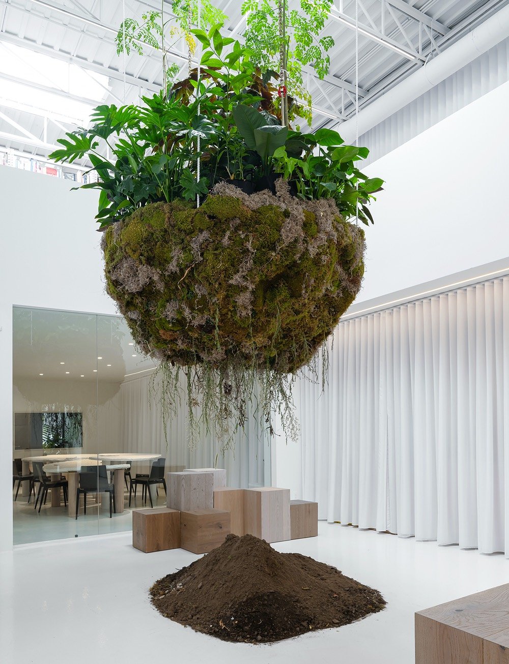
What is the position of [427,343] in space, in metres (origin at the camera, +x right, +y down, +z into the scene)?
(1.91, 0.13, 6.18)

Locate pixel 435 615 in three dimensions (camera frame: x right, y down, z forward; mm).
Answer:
(657, 1028, 2020)

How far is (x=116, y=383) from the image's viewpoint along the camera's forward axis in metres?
6.68

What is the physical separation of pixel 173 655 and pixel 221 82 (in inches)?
118

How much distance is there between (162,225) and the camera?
6.39 feet

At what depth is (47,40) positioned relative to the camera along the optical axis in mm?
7805

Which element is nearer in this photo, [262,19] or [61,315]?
[262,19]

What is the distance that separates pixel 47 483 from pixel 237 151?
5.20m

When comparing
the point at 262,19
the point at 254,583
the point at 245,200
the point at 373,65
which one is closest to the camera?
the point at 245,200

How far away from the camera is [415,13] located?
6.83m

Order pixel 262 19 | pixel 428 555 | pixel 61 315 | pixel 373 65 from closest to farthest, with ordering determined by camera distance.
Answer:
pixel 262 19 < pixel 428 555 < pixel 61 315 < pixel 373 65

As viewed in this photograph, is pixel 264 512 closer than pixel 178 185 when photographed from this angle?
No

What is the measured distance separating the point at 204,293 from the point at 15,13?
7.33m

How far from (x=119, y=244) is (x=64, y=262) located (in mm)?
4743

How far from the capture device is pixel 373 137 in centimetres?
886

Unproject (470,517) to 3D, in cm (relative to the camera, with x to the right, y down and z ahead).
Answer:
(215, 185, 555)

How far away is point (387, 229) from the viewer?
6086mm

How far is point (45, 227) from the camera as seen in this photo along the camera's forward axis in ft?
21.0

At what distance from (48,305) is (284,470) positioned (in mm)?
3900

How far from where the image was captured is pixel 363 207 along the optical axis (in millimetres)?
2389

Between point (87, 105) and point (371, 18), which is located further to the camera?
point (87, 105)

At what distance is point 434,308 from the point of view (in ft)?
20.1

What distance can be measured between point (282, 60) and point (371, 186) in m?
0.61
